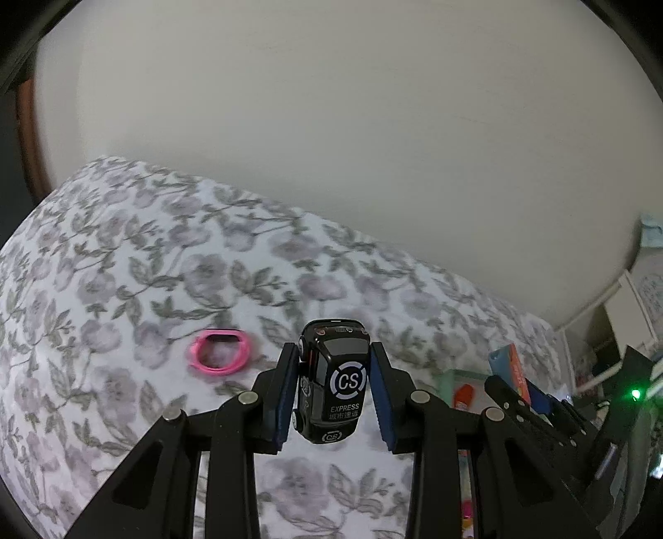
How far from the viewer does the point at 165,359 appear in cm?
22.9

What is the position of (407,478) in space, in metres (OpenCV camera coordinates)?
(0.088, 0.223, 0.222)

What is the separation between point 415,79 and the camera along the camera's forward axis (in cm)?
26.2

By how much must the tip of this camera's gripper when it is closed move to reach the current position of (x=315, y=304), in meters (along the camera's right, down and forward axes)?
(-0.019, -0.010, 0.199)

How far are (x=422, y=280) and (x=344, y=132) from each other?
275mm

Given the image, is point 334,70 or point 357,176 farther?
point 357,176

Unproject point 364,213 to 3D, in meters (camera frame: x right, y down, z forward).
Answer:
(0.060, -0.126, 0.434)

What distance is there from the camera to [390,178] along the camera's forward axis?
14.98 inches

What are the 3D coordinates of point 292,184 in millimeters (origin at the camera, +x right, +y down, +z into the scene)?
(-68, -178, 424)

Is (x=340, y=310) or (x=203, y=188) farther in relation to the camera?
(x=203, y=188)

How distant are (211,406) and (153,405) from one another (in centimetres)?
6.6

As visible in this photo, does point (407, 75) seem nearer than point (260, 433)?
No

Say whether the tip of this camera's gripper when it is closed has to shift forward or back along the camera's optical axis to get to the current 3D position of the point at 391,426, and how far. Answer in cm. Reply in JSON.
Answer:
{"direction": "back", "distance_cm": 6.3}

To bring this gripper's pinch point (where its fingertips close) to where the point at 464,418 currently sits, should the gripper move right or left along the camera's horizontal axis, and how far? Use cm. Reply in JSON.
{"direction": "right", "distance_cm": 4.3}

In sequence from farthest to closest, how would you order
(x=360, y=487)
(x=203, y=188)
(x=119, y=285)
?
1. (x=203, y=188)
2. (x=119, y=285)
3. (x=360, y=487)

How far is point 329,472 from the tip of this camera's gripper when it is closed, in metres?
0.178

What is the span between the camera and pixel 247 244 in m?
0.354

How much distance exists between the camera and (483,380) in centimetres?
31.6

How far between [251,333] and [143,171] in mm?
431

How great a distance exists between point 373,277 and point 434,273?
0.134 m

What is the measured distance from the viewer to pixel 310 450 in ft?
0.729

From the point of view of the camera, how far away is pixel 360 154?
36.5 cm

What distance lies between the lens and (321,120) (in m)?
0.336

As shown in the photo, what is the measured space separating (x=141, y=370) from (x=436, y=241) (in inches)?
19.53

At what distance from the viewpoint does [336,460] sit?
0.222 m

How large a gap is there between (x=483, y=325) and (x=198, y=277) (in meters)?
0.471

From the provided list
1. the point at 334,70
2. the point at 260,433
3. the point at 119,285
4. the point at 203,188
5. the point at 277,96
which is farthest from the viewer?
the point at 203,188
